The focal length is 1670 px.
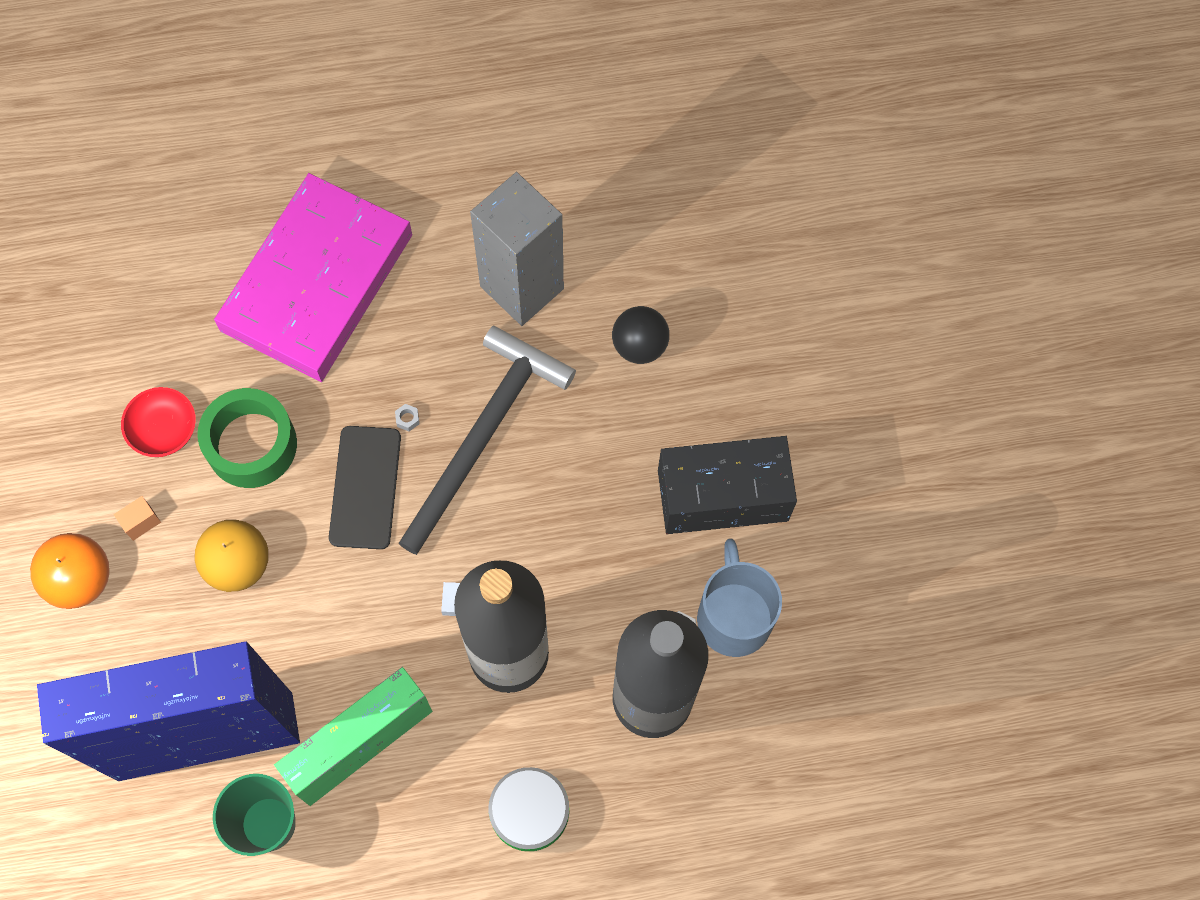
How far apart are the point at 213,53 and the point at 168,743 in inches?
35.10

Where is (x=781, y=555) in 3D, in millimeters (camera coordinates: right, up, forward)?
(204, -119, 1885)

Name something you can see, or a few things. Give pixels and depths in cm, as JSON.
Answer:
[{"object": "box", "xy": [519, 248], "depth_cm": 178.5}, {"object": "bottle", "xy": [503, 625], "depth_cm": 158.8}]

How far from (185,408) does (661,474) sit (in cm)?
55.2

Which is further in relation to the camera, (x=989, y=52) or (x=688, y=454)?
(x=989, y=52)

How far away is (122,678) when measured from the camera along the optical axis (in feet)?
5.120

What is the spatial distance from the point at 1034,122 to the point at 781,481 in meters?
0.603

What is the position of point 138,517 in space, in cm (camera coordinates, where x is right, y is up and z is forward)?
(-51.1, -7.5, 185.3)

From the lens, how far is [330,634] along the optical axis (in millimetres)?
1849

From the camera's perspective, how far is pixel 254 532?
1.827m

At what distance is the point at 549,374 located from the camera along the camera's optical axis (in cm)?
192.7

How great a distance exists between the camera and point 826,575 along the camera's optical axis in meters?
1.878

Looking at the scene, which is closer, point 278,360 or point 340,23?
point 278,360

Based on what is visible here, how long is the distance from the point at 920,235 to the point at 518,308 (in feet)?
1.631

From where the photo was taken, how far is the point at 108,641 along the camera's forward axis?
1.843 metres

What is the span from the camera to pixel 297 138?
204.6cm

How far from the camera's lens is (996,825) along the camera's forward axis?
1792 millimetres
